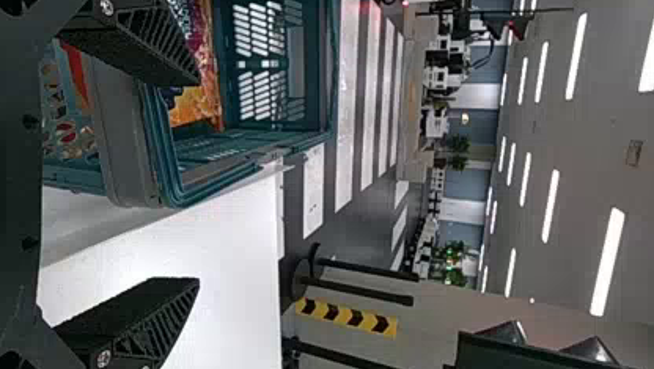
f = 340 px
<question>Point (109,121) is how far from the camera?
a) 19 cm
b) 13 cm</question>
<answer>a)</answer>
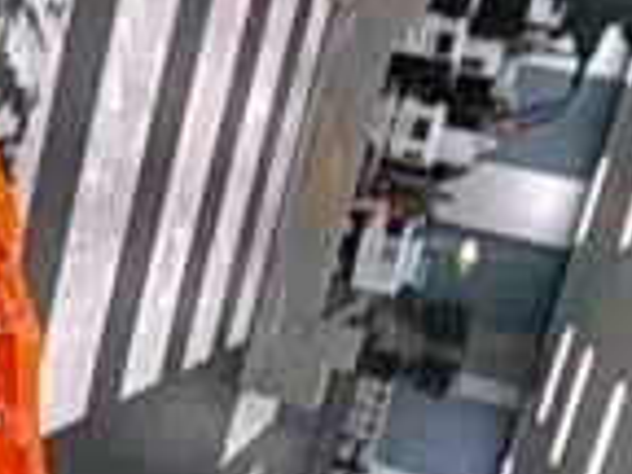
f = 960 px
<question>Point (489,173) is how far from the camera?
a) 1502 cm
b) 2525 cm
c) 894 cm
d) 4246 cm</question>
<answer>a)</answer>
